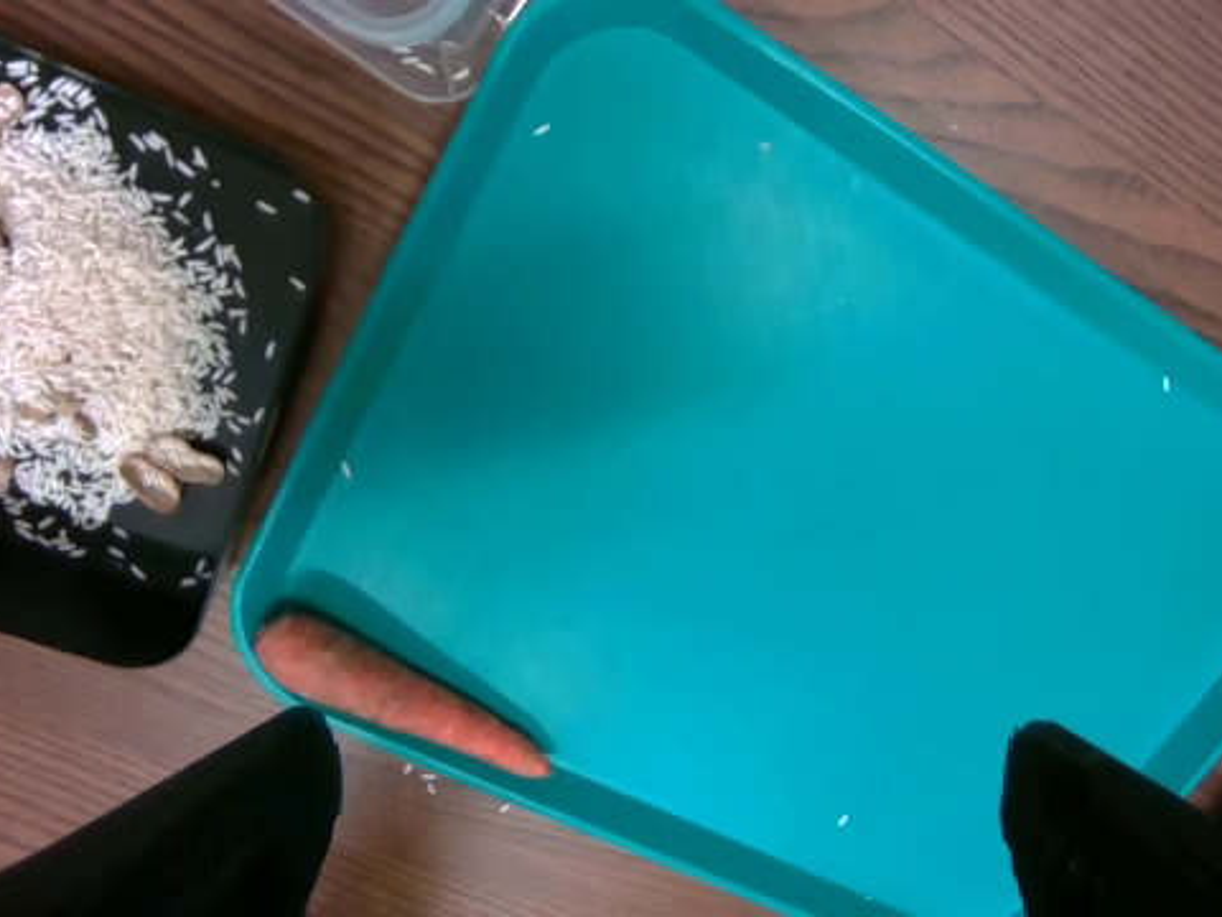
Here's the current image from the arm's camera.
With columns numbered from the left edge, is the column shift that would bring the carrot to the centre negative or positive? positive
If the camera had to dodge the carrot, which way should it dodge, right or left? right
